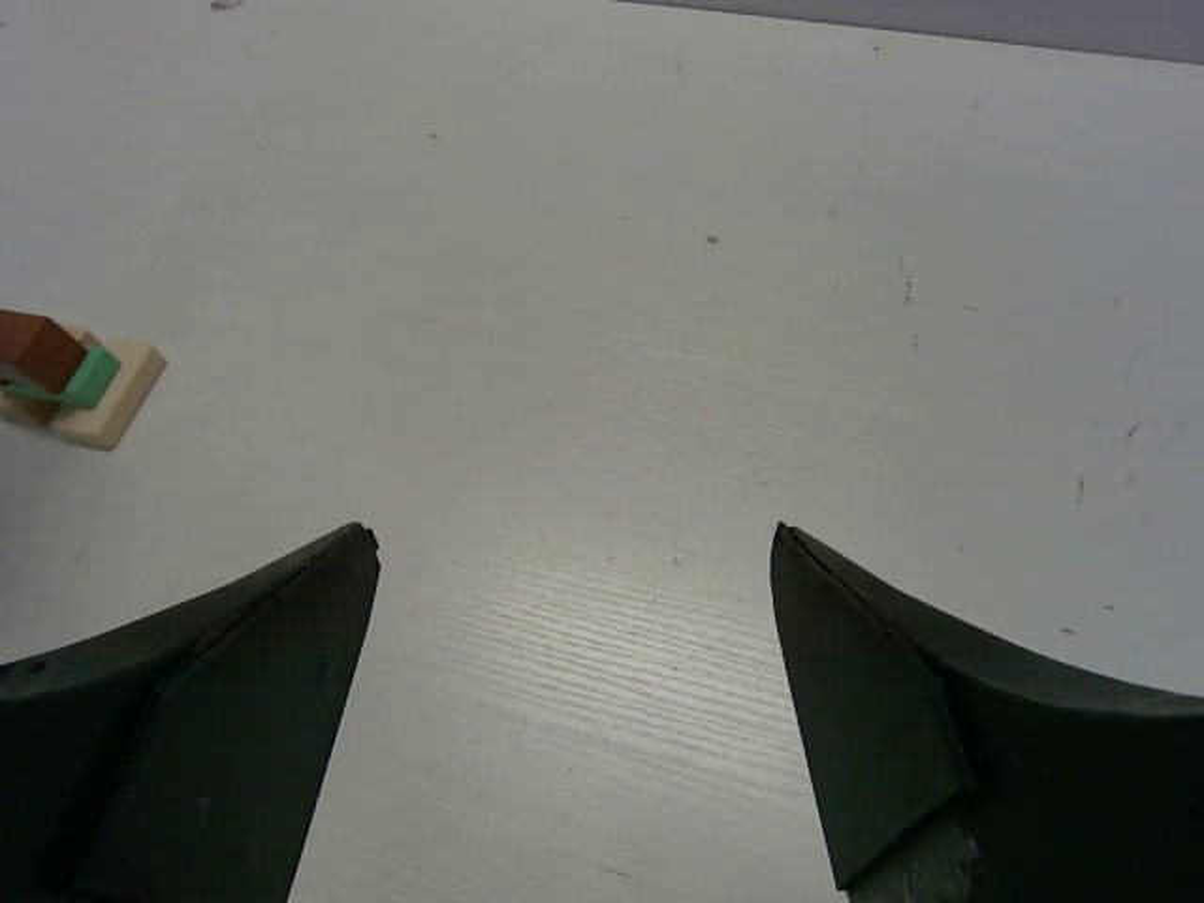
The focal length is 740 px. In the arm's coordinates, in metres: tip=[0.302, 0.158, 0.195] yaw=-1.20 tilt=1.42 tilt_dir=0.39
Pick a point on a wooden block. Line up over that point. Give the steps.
Wooden block: at (98, 427)
Where the gripper would land: (630, 724)
Offset right in the image: about -0.278 m
Offset up in the image: about 0.149 m
Image right, in the arm's axes = (cos(yaw), sin(yaw)) = (cos(-1.20), sin(-1.20)) = (0.362, -0.932)
Image up, in the arm's axes = (-sin(yaw), cos(yaw)) = (0.932, 0.362)
Move = offset right * image right + offset up * image up = -0.278 * (0.362, -0.932) + 0.149 * (0.932, 0.362) = (0.038, 0.313) m
Target = tip + move = (0.302, 0.158) + (0.038, 0.313) = (0.340, 0.471) m
Length of the move = sqrt(0.038^2 + 0.313^2) = 0.315 m
Lined up to begin with (within 0.02 m)? 0.315 >= 0.02, so no
